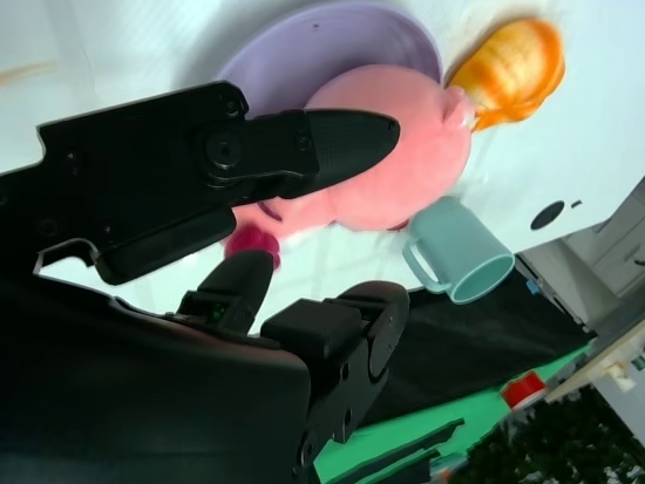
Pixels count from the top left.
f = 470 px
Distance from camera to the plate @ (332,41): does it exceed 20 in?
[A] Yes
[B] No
[B]
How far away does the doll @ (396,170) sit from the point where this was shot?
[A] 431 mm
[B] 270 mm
[B]
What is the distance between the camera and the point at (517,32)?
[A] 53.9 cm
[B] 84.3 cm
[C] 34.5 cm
[C]
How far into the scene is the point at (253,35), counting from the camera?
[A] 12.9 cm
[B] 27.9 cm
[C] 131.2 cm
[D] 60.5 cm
[B]
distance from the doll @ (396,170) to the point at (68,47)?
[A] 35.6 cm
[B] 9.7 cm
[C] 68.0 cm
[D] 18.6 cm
[D]
